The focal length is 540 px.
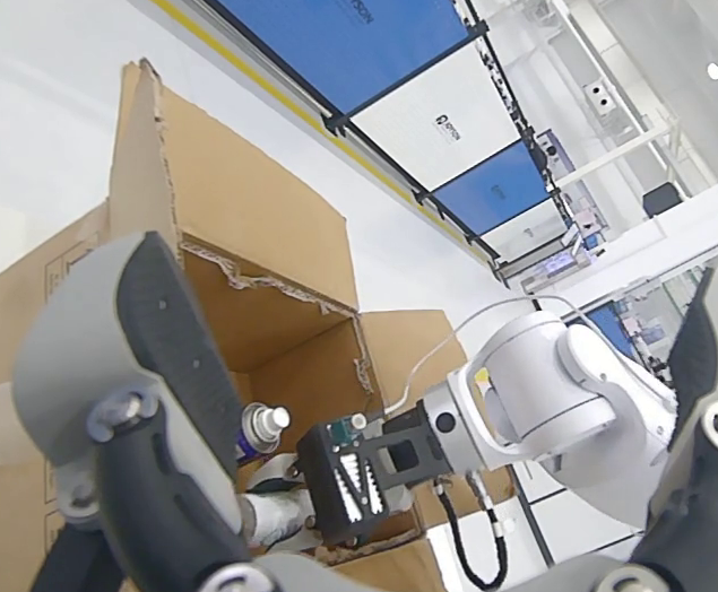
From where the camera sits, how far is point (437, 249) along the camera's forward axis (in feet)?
13.650

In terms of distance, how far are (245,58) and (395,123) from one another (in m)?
1.121

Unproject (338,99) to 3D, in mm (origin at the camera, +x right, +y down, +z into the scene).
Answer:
(-119, -1145, 3104)

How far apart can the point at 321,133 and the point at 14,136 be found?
6.490ft

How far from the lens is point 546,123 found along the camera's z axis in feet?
22.297

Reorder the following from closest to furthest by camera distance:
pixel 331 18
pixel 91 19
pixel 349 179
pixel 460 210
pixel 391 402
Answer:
pixel 391 402 < pixel 91 19 < pixel 331 18 < pixel 349 179 < pixel 460 210

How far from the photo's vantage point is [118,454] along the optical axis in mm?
85

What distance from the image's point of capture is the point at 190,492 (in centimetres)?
8.4

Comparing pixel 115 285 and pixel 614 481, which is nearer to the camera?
pixel 115 285

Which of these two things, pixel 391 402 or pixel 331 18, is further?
pixel 331 18

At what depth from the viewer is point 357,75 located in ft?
9.720

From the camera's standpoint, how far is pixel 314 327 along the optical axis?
0.601 m

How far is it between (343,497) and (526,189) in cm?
461.9

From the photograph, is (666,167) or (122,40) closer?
(122,40)

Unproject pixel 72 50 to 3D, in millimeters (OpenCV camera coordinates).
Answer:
(-841, -721, 1613)

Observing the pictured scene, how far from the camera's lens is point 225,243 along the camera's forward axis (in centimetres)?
44.6

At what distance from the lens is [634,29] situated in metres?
6.598

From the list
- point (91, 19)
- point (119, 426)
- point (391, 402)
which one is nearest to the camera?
point (119, 426)

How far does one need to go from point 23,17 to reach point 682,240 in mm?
5344

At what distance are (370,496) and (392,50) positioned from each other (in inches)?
115.65

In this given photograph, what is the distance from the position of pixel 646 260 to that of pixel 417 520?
546.0cm

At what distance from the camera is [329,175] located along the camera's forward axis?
2932mm

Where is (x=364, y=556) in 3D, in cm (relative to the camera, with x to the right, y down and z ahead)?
(0.5, 20.3, 43.9)
